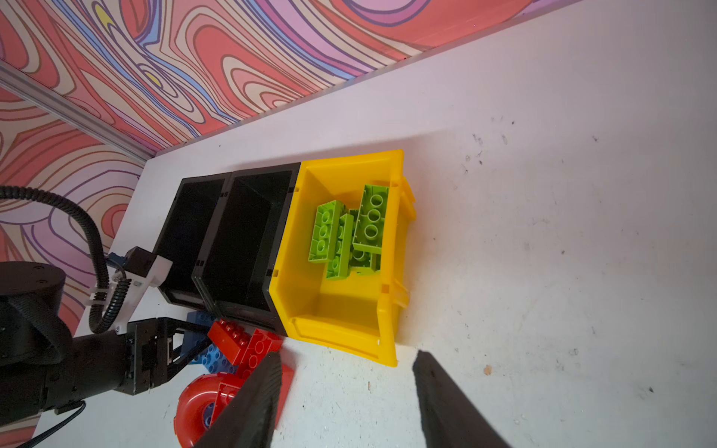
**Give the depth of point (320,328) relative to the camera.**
About 254 mm

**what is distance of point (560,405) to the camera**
About 193 mm

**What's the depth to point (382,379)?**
About 252 mm

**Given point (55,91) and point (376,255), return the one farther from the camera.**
Point (55,91)

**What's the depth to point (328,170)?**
About 284 mm

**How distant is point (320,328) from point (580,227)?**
About 259 mm

